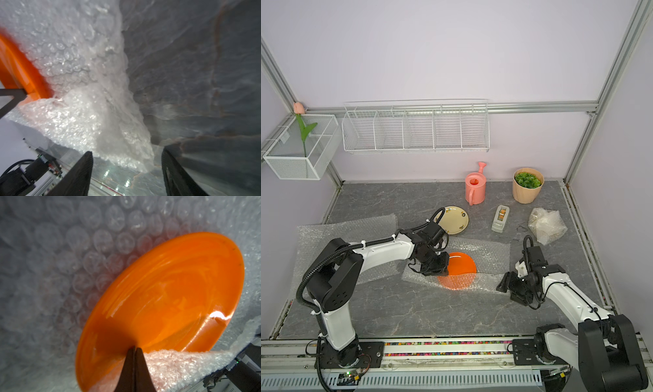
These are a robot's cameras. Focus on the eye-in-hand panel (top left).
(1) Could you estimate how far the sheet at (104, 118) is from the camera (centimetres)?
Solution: 10.6 cm or so.
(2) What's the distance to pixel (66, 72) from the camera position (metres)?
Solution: I'd estimate 0.097 m.
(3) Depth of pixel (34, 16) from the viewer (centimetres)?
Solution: Estimated at 8.4 cm.
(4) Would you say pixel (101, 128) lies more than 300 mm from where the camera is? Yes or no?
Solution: no
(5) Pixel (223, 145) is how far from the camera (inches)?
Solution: Depth: 2.8 in.
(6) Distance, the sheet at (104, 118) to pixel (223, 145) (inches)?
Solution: ~3.5 in
